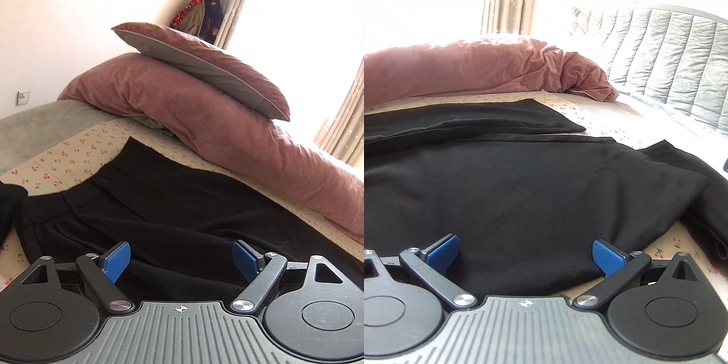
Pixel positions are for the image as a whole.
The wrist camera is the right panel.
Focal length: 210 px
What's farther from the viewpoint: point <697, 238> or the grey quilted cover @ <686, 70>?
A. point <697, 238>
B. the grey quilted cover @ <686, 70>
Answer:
B
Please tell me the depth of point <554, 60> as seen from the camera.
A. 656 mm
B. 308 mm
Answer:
A
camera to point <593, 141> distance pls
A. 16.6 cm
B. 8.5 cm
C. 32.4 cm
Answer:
C
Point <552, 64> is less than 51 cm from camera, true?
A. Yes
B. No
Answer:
B
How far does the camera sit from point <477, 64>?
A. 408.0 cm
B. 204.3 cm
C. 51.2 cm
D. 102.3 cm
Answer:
C
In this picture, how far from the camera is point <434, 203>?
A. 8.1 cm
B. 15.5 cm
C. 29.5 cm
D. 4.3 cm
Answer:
B
